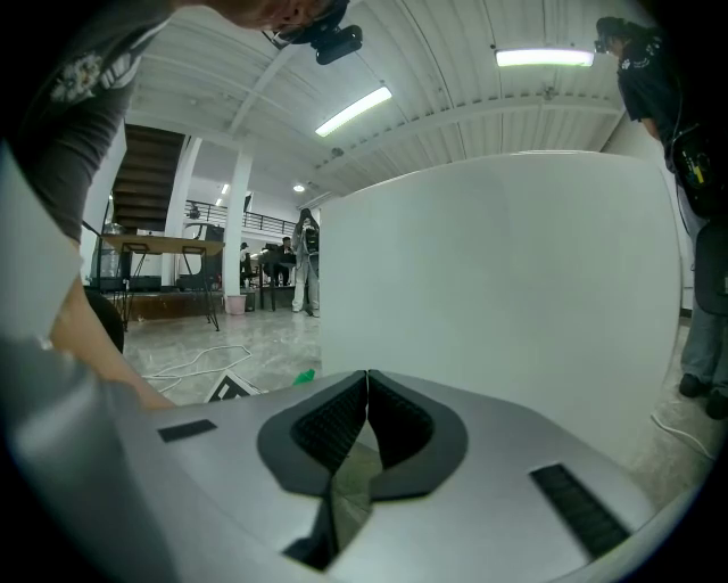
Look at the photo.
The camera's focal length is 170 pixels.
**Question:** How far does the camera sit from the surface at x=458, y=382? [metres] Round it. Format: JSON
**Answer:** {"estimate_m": 0.22}

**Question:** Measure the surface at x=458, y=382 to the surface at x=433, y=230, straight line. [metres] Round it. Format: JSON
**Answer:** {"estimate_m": 0.23}

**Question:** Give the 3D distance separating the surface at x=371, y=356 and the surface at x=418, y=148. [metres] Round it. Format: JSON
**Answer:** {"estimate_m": 3.71}

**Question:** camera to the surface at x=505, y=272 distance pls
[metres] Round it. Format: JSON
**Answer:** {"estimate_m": 0.18}

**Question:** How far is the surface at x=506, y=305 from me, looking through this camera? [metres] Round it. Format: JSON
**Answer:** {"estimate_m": 0.18}

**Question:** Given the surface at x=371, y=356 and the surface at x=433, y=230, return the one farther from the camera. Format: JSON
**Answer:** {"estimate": "surface at x=371, y=356"}

